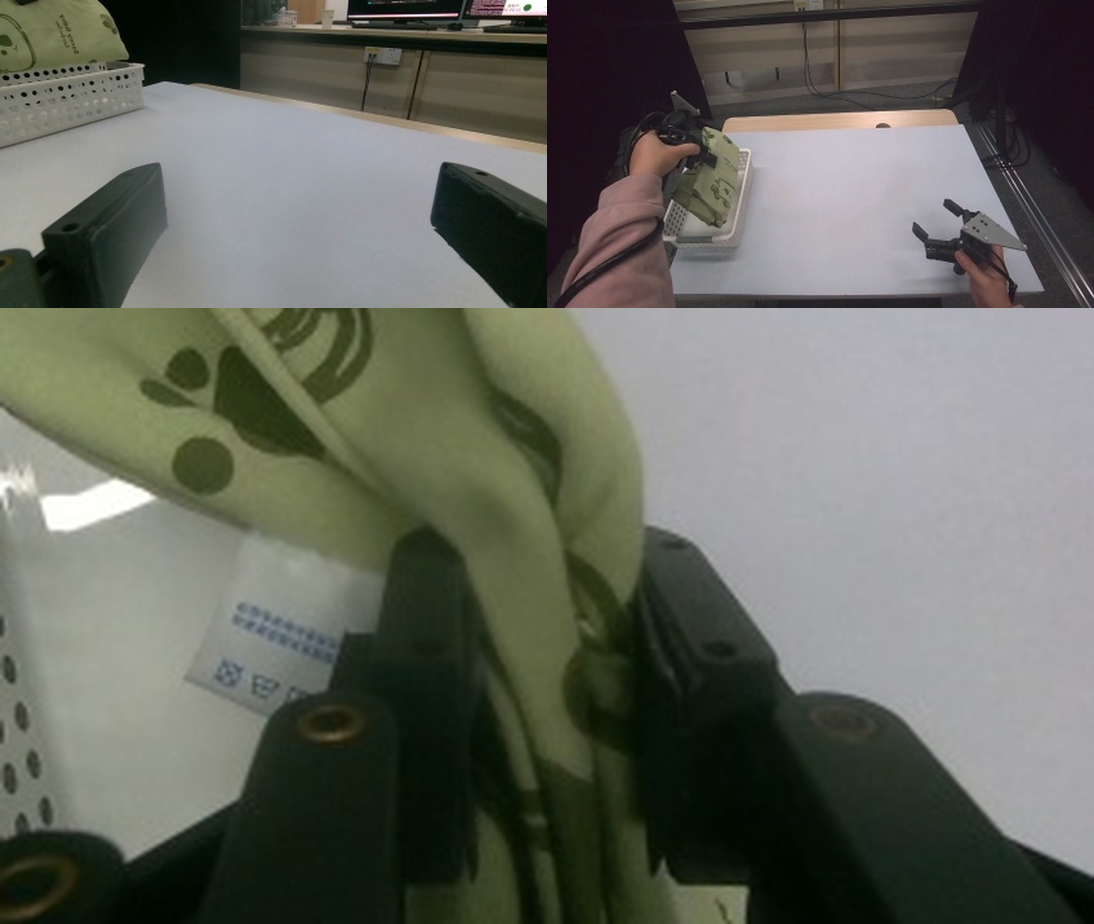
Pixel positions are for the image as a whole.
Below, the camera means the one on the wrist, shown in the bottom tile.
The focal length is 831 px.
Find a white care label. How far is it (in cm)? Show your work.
Position in the image: (269, 650)
Endpoints: (256, 709), (318, 556)
Size in pixels = √((318 − 256)² + (709 − 556)²) = 165 px
True size ≈ 2.4 cm
Depth = focal length × true size / size in pixels = 831 × 2.4 / 165 = 12.1 cm
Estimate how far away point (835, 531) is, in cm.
30.3
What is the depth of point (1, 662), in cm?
23.7
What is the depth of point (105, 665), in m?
0.254
